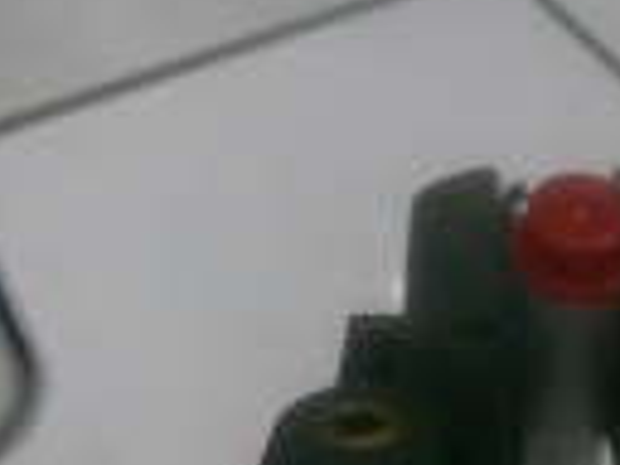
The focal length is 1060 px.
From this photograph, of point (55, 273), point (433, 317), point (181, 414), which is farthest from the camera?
point (55, 273)

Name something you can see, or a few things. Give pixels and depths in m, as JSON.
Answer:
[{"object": "marker", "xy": [549, 452], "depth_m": 0.095}]

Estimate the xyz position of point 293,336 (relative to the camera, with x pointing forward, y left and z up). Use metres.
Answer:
(0.216, 0.003, -0.021)

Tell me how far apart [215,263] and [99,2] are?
98 mm

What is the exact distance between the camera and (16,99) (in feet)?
0.876

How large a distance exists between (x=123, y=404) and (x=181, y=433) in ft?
0.043

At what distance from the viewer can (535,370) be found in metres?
0.091

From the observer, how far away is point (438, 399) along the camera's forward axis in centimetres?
7.6

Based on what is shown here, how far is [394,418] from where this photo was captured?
0.237 feet

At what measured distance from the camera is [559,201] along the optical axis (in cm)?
8.8

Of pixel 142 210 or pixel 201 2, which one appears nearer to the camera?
pixel 142 210

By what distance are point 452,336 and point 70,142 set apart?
0.624 ft

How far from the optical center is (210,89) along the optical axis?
0.264 meters

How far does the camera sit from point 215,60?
0.272 meters

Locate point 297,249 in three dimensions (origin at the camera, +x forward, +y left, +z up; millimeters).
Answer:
(231, 2, -4)

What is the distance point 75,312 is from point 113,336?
0.010 m

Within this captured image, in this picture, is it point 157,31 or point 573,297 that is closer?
point 573,297

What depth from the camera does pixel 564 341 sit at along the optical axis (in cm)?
8.8
